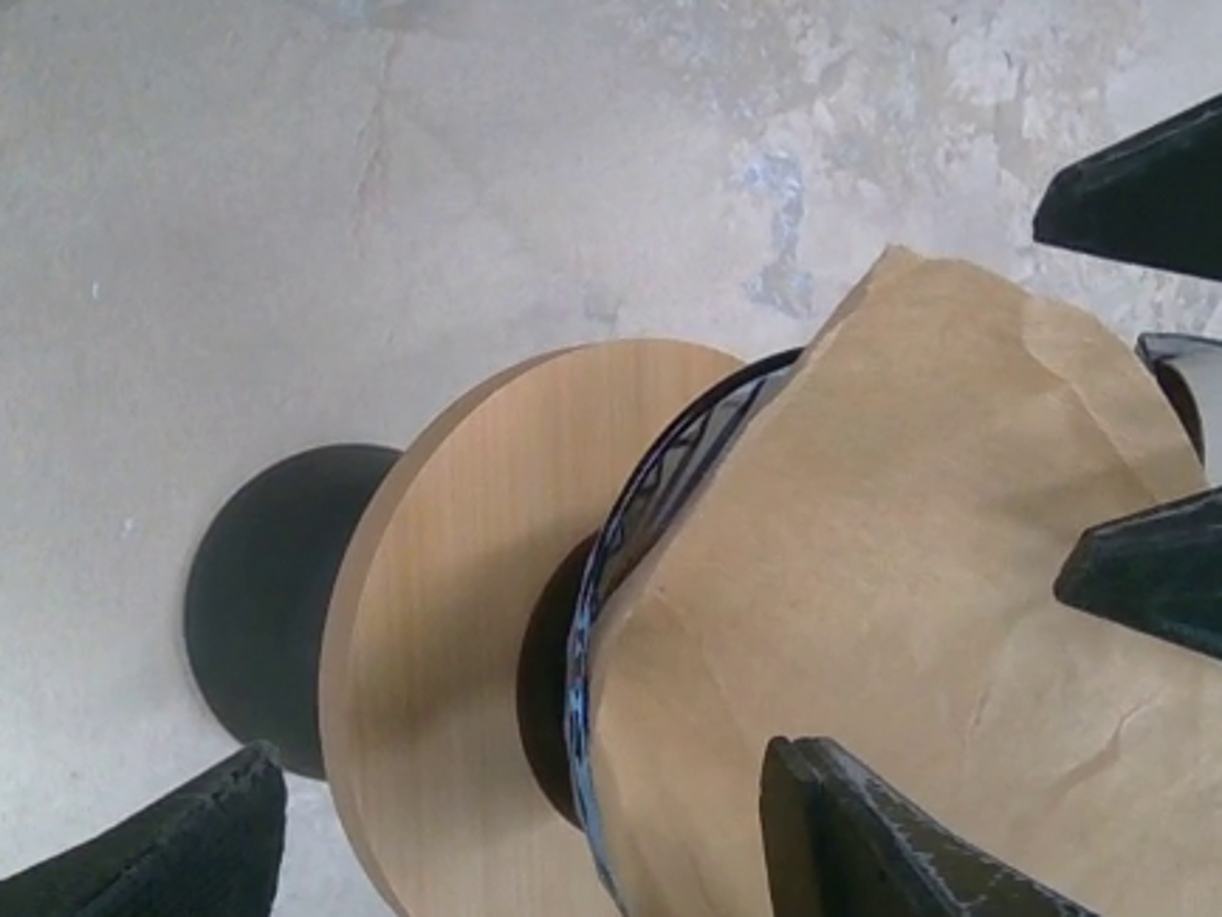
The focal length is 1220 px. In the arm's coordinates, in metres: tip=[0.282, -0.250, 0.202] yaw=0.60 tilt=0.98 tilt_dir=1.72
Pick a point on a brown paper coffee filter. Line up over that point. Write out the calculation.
Brown paper coffee filter: at (833, 610)
Where the gripper would land: (543, 756)
Offset right in the image ≈ 0.028 m
Offset up in the image ≈ 0.018 m
Image right, in the arm's axes = (cos(yaw), sin(yaw)) = (cos(0.60), sin(0.60)) = (0.825, 0.565)
Image up, in the arm's axes = (-sin(yaw), cos(yaw)) = (-0.565, 0.825)
Move = offset right × image right + offset up × image up = 0.028 × (0.825, 0.565) + 0.018 × (-0.565, 0.825) = (0.013, 0.031) m
New position = tip + move = (0.282, -0.250) + (0.013, 0.031) = (0.295, -0.219) m
Length of the move = √(0.013² + 0.031²) = 0.034 m
Lined up already (within 0.02 m)? 0.034 ≥ 0.02, so no
